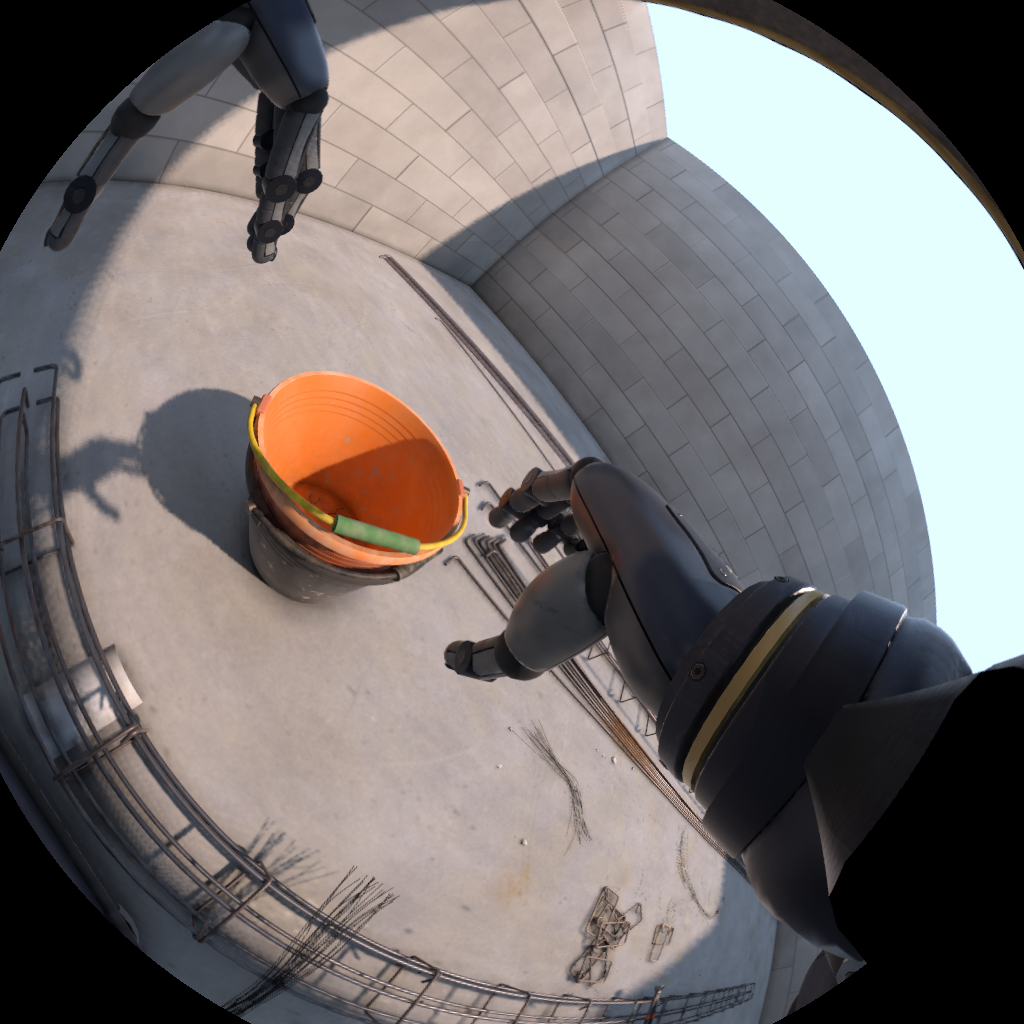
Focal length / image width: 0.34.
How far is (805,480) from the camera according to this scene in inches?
78.29

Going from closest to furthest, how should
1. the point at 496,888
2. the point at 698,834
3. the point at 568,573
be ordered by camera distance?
1. the point at 568,573
2. the point at 496,888
3. the point at 698,834

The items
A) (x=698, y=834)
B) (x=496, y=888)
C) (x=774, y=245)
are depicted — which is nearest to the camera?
(x=496, y=888)

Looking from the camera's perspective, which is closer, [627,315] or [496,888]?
[496,888]

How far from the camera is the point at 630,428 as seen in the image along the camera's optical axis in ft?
8.13

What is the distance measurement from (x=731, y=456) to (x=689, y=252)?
1619 millimetres

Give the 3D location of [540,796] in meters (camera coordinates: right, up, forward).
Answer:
(0.057, -0.567, 0.526)

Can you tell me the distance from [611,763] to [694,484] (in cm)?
219.2

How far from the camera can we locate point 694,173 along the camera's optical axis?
5.097 ft

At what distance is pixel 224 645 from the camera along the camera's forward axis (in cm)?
31.3

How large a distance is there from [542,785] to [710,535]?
244.2cm

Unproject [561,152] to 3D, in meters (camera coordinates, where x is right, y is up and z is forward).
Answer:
(0.348, 2.529, 1.471)

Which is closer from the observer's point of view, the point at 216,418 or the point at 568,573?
the point at 568,573

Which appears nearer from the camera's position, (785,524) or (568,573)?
(568,573)

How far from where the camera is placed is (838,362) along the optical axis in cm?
161.3

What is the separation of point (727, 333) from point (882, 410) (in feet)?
4.96

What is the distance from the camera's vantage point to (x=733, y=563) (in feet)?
7.88

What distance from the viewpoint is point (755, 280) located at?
5.651ft

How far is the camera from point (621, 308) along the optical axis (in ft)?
7.30

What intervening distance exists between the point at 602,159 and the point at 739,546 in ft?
10.93

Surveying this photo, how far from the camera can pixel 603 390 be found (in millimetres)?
2476

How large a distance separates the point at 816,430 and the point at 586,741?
2682 mm

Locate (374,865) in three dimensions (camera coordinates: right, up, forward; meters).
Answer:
(-0.185, -0.476, 0.263)
